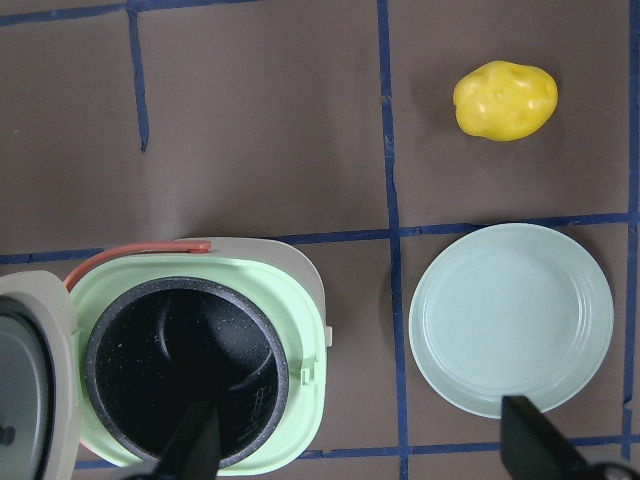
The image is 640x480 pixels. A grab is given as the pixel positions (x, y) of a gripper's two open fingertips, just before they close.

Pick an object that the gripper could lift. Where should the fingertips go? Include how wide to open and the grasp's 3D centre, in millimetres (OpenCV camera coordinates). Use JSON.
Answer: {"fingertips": [[487, 151], [510, 54]], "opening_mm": 89, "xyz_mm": [160, -123, 428]}

